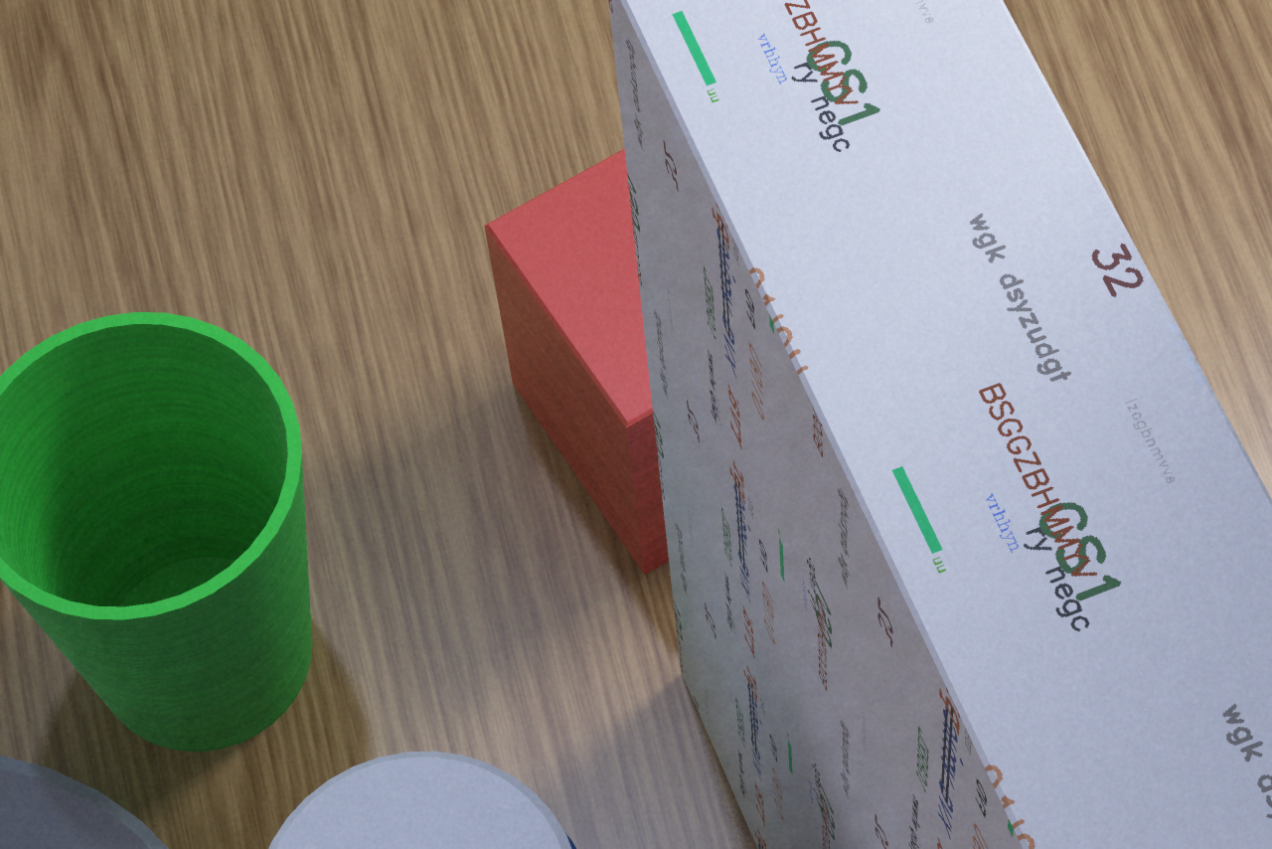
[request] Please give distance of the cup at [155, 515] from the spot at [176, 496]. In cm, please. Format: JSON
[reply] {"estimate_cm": 0.8}
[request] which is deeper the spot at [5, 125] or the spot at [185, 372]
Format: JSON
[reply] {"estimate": "spot at [5, 125]"}
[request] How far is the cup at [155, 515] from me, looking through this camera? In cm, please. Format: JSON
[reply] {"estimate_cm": 83.2}
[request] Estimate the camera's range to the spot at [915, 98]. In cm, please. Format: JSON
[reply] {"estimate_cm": 56.5}
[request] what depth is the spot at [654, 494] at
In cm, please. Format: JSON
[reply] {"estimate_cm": 81.3}
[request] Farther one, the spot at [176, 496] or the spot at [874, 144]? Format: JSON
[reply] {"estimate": "spot at [176, 496]"}
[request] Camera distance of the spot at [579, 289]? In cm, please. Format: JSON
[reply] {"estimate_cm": 79.5}
